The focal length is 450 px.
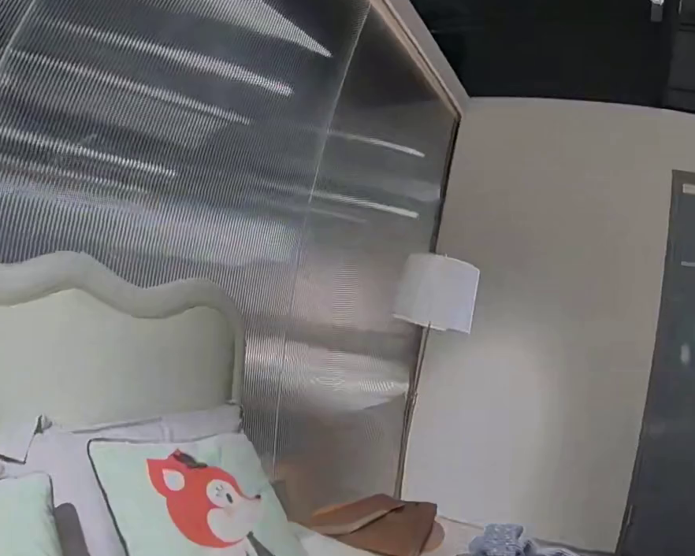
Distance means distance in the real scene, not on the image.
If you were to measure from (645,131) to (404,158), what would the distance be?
1.453m

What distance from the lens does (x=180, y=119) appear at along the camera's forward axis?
4.008 feet

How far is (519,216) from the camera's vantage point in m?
2.517

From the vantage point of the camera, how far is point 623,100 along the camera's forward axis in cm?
232.1

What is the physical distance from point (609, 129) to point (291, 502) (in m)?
2.638

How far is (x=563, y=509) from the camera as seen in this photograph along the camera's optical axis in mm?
2033

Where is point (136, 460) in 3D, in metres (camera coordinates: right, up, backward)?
(-0.419, -0.305, -0.762)

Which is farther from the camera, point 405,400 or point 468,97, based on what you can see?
point 468,97

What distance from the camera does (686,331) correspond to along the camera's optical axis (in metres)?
1.875

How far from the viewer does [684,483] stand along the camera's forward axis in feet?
5.588

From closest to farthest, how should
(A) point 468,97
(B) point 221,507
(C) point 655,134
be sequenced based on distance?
(B) point 221,507 → (C) point 655,134 → (A) point 468,97

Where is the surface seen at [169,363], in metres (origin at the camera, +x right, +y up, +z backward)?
(-0.483, -0.199, -1.155)

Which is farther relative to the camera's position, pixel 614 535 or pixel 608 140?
pixel 608 140

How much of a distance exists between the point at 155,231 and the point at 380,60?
1.406 meters

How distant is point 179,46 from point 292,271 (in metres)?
0.876

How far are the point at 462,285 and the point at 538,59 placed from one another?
6.276 feet

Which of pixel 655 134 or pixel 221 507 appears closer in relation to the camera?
pixel 221 507

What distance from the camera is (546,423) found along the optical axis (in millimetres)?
2186

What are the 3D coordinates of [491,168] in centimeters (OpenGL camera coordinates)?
(85.3, 70.6, -268.3)

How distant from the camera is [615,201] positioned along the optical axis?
2.233 m

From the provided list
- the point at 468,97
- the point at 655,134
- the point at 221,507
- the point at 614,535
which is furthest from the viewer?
the point at 468,97

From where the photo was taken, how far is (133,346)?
42.08 inches

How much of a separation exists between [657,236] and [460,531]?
2.067 meters
